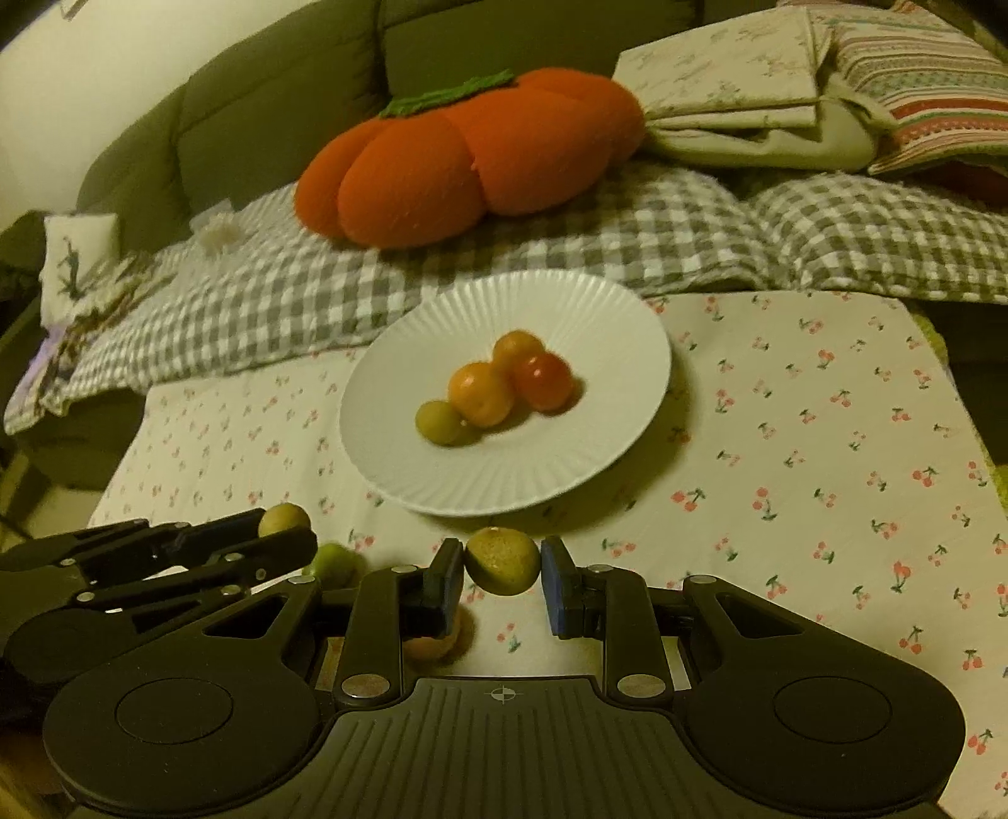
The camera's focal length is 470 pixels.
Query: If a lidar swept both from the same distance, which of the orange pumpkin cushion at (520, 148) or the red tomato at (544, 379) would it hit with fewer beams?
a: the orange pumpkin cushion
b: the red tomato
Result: b
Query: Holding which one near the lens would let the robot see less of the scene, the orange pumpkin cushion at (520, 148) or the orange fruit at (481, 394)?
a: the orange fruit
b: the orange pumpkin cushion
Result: b
